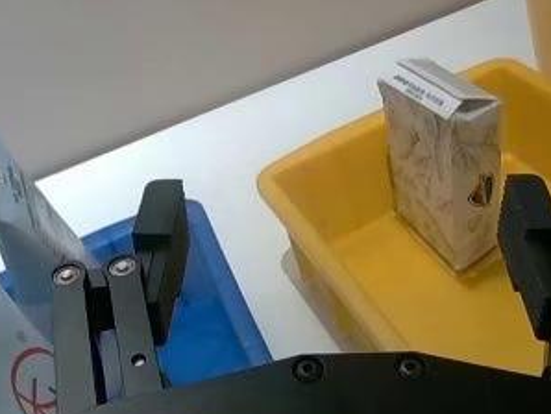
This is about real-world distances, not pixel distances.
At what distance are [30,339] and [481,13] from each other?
56.7cm

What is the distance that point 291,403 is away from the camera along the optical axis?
0.405 feet

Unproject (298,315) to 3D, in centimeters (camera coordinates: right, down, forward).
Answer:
(1.4, 6.3, 44.4)

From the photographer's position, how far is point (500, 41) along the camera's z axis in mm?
639

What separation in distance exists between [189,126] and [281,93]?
8.5 centimetres

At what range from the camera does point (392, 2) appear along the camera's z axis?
658mm

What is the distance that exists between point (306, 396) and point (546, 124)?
0.370 m

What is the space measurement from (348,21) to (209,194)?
22.6 centimetres

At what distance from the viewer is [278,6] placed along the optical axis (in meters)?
0.606

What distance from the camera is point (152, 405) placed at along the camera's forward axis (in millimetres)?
125

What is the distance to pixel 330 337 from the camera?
1.410 feet

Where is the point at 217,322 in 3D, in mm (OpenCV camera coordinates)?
(-34, 68, 453)

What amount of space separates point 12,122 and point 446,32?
38.8cm

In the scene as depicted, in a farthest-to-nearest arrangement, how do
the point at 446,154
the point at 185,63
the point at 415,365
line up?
the point at 185,63 → the point at 446,154 → the point at 415,365

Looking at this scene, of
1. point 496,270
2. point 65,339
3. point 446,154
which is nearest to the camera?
point 65,339

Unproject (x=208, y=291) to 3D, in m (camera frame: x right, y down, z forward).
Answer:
(-0.040, 0.050, 0.458)

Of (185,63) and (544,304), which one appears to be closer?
(544,304)

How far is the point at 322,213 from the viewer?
457mm

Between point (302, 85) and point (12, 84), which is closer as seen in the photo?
point (12, 84)

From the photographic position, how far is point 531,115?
455 millimetres

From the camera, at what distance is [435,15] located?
0.688 meters

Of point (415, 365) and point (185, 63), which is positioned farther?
point (185, 63)

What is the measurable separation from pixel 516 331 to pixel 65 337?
0.297 m
